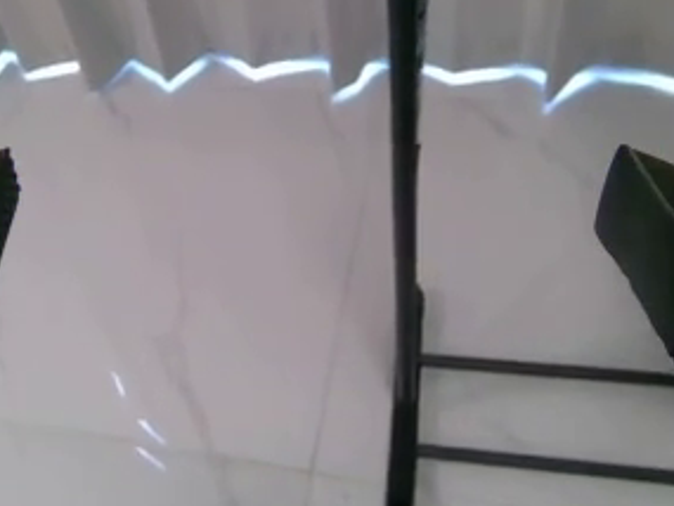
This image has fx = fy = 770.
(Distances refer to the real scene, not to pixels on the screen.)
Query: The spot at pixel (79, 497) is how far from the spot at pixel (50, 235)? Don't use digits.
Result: Forty-nine centimetres
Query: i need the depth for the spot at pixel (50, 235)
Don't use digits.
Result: One hundred thirty-five centimetres
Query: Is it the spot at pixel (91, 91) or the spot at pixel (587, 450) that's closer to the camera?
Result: The spot at pixel (587, 450)
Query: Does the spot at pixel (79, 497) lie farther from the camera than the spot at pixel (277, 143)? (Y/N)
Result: N
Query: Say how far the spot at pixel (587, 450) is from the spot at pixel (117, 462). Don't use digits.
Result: Sixty-five centimetres
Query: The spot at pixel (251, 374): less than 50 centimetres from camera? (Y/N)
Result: N
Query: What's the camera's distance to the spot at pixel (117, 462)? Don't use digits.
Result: One hundred ten centimetres
